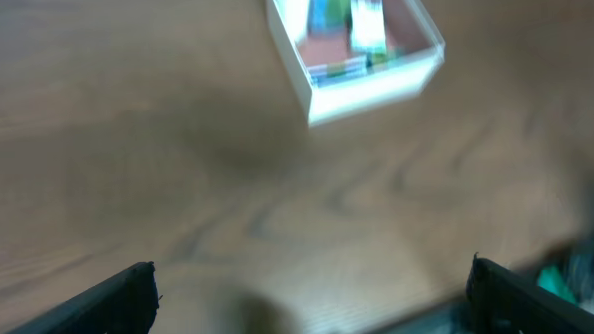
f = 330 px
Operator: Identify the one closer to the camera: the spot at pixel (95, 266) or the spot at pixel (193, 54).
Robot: spot at pixel (95, 266)
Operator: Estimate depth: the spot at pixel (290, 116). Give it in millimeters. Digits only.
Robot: 489
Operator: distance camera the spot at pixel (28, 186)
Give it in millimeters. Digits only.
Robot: 440
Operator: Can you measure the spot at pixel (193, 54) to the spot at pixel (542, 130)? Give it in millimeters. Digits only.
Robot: 566
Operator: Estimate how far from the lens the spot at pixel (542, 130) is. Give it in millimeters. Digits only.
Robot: 497
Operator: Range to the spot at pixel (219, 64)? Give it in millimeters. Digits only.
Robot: 514
